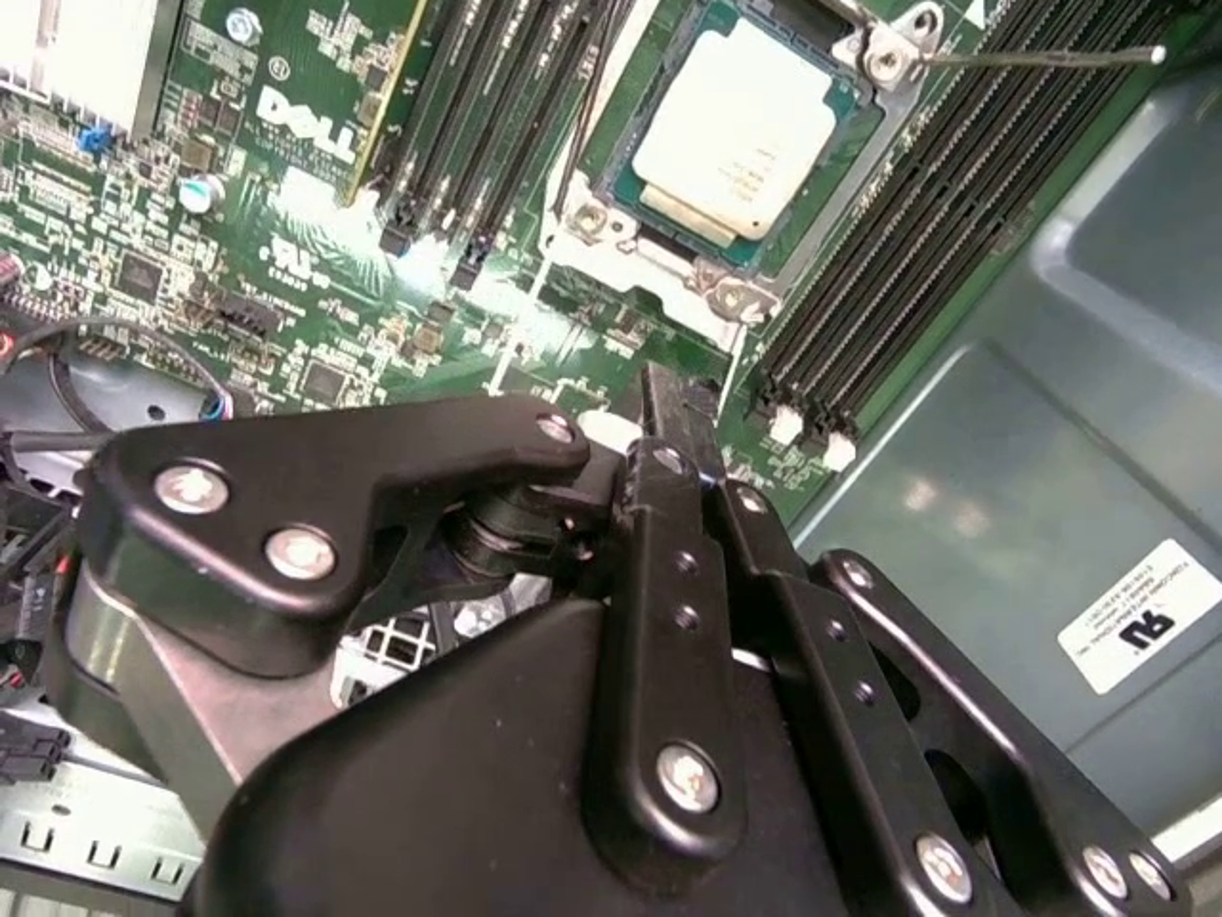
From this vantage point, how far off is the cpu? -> 19.3 centimetres
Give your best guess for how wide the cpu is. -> 4.3 centimetres
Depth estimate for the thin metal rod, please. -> 14.9 centimetres
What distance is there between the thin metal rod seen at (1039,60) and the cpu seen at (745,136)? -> 6.8 centimetres
